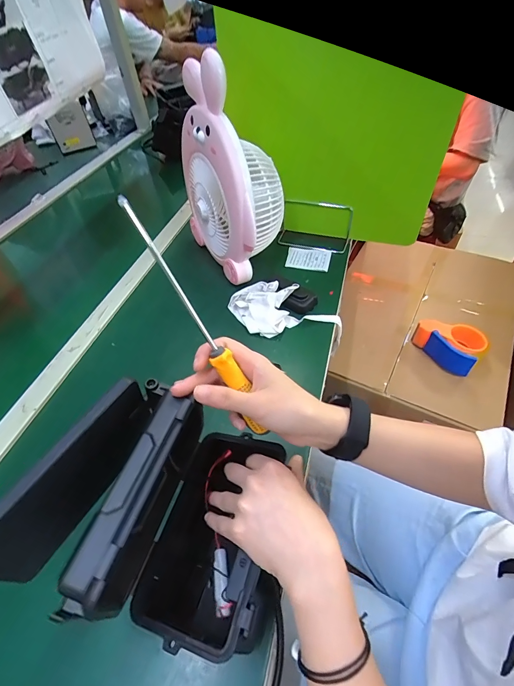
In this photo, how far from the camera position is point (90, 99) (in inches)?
52.88

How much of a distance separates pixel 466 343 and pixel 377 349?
185mm

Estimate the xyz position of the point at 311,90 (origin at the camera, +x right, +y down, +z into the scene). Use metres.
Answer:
(0.074, -0.341, 0.456)

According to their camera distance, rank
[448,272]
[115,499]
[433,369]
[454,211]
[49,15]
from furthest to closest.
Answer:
[454,211] > [448,272] > [433,369] > [49,15] > [115,499]

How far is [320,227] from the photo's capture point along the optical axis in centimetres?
76.2

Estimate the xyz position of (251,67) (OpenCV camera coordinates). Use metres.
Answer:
(-0.009, -0.440, 0.539)

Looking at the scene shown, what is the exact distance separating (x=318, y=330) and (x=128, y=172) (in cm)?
129.3

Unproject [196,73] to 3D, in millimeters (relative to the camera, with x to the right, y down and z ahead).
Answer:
(-90, -402, 503)

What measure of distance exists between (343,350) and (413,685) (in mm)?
555

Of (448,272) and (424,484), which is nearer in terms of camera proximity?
(424,484)

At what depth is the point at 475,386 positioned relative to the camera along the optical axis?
694 mm

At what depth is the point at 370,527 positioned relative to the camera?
0.533 metres

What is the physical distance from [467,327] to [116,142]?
134.6cm

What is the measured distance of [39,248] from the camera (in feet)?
4.145

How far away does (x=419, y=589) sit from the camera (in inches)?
17.75

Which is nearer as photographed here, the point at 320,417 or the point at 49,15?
the point at 320,417

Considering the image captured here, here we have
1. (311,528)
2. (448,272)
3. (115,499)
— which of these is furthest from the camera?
(448,272)

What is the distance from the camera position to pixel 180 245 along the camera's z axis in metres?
0.761

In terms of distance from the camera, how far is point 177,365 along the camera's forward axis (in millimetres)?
658

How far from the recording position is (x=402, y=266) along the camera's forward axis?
39.13 inches

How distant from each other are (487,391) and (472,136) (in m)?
0.725

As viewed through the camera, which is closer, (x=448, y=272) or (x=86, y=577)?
(x=86, y=577)

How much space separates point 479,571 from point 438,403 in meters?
0.318
